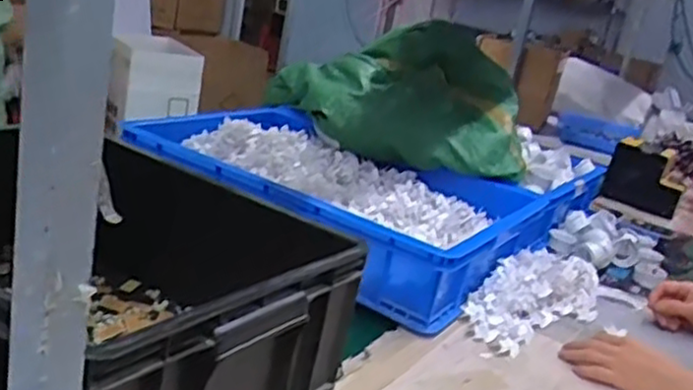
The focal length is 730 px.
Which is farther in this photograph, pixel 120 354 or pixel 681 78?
pixel 681 78

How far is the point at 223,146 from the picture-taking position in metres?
1.222

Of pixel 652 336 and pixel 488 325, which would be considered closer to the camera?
pixel 488 325

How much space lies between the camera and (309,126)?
4.731ft

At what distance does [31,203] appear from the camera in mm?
382

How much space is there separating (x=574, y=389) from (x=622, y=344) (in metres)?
0.094

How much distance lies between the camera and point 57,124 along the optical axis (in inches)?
14.15

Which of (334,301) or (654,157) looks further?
(654,157)

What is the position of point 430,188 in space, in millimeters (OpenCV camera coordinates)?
(154, -12, 1342)

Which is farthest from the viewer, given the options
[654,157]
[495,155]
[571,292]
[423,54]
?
[654,157]

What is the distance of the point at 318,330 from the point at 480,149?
2.224ft

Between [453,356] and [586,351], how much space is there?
0.183 metres

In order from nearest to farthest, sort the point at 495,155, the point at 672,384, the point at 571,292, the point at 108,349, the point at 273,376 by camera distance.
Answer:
the point at 108,349 < the point at 273,376 < the point at 672,384 < the point at 571,292 < the point at 495,155

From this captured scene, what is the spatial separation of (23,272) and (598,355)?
2.514ft

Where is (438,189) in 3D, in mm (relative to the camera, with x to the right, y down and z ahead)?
(169, -10, 1342)

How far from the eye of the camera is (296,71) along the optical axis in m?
1.588

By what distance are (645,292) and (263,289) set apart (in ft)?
3.130

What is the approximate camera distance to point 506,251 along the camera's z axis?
1.167 m

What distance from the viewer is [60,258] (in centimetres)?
39.0

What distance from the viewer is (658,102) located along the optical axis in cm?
249.1

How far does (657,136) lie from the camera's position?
8.889 ft

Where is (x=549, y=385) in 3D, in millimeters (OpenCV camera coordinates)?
(249, 233, 893)

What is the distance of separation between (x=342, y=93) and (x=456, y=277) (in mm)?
466
